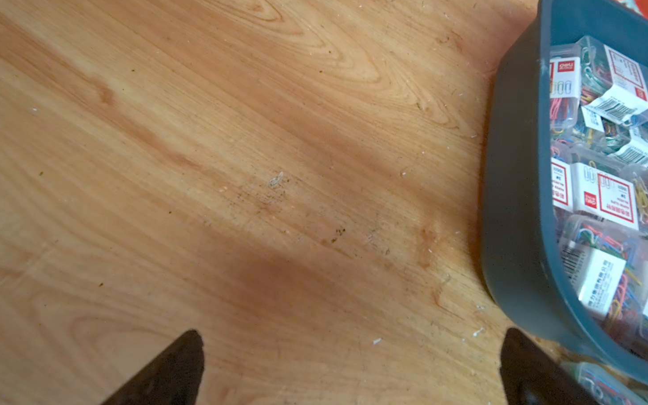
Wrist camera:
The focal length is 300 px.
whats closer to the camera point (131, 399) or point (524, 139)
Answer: point (131, 399)
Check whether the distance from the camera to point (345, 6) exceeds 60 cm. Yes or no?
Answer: no
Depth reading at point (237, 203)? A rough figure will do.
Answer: 18 cm
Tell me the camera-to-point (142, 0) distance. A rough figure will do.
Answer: 20 cm
